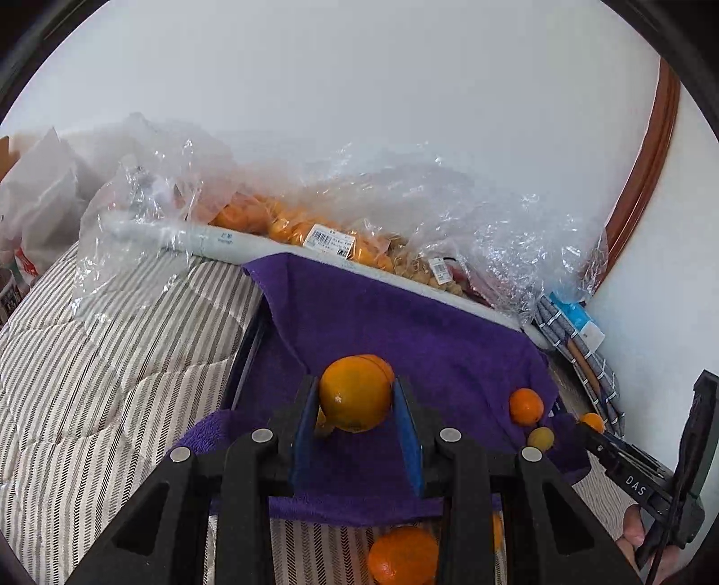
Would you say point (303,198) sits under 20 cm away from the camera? no
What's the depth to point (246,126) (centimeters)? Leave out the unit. 30.4
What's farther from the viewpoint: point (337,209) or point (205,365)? point (337,209)
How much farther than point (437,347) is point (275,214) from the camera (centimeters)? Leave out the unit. 5.8
